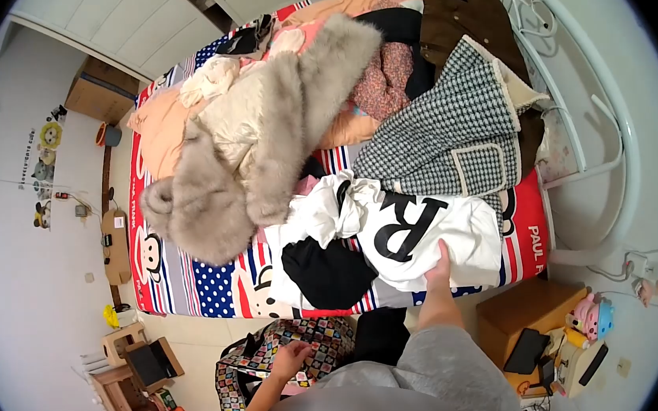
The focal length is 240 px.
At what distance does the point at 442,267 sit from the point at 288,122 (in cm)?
55.6

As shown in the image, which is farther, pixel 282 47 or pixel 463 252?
pixel 282 47

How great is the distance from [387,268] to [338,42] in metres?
0.623

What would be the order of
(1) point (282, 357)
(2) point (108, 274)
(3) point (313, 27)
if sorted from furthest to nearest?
(2) point (108, 274)
(3) point (313, 27)
(1) point (282, 357)

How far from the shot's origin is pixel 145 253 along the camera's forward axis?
3.341 feet

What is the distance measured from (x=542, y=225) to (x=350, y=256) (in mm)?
697

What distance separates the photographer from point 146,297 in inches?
39.39

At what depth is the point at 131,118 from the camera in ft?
3.660

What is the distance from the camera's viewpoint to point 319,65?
60.1 centimetres

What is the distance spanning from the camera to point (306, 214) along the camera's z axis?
25.83 inches

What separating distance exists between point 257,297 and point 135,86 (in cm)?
296.9

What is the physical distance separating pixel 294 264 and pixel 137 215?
3.571ft

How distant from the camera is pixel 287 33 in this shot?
2.263ft

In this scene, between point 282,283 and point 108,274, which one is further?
point 108,274

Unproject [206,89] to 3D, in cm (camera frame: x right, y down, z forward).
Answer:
(-45.5, -44.2, 75.8)

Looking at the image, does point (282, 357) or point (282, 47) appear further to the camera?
point (282, 47)

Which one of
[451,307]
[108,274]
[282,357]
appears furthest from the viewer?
[108,274]

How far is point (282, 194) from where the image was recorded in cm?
73.8

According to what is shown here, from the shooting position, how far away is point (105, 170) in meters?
2.012

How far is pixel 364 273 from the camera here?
28.42 inches

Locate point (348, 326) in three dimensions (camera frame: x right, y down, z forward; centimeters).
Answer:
(9.8, 58.4, 107.5)

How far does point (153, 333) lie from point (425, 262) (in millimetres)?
2221

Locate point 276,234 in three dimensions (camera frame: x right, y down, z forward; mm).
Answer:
(-174, 96, 796)
